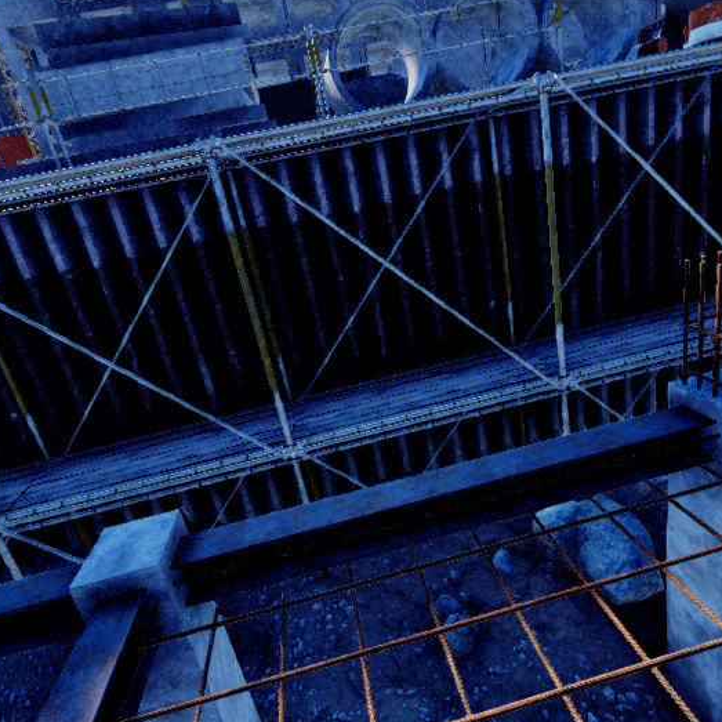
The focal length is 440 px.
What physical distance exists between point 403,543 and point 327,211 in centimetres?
498

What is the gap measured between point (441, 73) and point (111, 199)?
17.9 ft

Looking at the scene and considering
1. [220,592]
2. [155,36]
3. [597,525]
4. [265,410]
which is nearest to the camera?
[220,592]

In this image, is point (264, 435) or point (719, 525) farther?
point (264, 435)

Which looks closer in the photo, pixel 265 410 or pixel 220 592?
pixel 220 592

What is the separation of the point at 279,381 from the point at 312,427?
4.38 ft

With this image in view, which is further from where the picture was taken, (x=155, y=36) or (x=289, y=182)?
(x=155, y=36)

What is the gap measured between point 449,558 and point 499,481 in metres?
0.77

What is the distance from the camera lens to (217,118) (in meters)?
9.07

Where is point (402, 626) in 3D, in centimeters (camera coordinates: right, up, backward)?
(55, -357, -622)

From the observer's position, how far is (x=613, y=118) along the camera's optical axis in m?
6.95

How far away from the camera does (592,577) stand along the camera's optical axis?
19.2ft

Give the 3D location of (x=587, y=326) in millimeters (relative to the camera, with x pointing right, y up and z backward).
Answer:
(4182, 664, -8179)

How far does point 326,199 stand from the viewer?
6.67 m

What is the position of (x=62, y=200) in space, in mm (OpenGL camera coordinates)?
(-4181, 2256, -6033)

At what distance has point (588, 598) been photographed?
5.85 meters

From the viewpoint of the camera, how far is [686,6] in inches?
502

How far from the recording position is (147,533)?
3491 millimetres

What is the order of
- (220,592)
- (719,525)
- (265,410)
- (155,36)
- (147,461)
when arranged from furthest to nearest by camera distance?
(155,36) → (265,410) → (147,461) → (719,525) → (220,592)

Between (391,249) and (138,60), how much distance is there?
656 centimetres

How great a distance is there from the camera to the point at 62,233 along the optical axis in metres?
6.38

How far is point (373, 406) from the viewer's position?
22.5ft

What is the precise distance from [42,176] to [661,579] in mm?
8592
